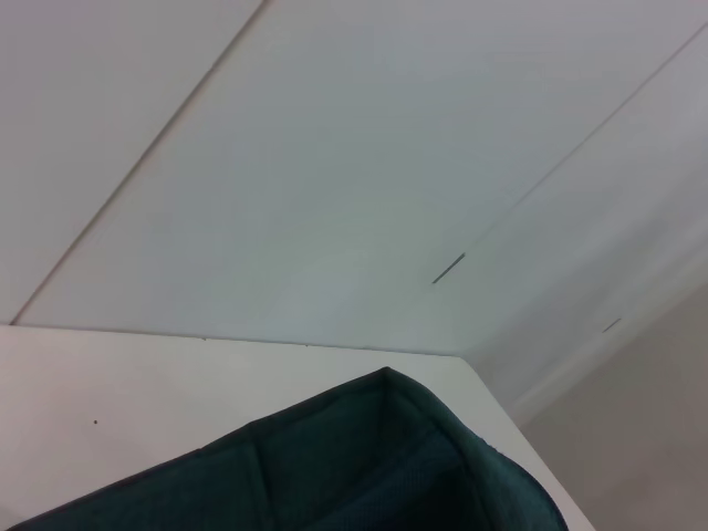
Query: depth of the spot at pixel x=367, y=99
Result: 392 mm.
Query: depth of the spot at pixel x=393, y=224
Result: 523 mm.
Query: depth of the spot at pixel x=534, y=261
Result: 760 mm.
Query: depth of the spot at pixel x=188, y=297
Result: 457 mm.
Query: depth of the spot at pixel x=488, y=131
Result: 490 mm.
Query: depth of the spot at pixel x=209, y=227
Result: 410 mm.
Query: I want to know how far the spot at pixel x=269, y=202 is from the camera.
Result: 421 mm.
